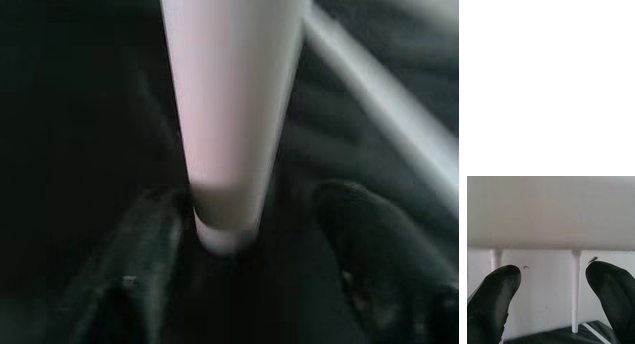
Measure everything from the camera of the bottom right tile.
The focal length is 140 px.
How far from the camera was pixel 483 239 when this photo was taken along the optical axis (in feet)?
0.292

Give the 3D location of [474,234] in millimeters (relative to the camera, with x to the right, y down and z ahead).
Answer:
(-48, -16, 87)

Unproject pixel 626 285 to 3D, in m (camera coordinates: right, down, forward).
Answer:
(0.034, 0.011, 0.066)

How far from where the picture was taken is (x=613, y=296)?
2.73 inches

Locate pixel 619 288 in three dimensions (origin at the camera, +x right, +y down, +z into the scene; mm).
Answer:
(31, 13, 67)

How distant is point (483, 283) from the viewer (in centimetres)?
6.3

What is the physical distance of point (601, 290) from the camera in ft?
0.263

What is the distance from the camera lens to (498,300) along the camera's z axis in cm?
6.4

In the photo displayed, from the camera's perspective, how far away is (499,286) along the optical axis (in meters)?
0.066

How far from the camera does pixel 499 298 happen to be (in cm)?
6.4

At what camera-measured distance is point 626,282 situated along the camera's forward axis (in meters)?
0.066

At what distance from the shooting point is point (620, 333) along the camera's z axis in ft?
0.213
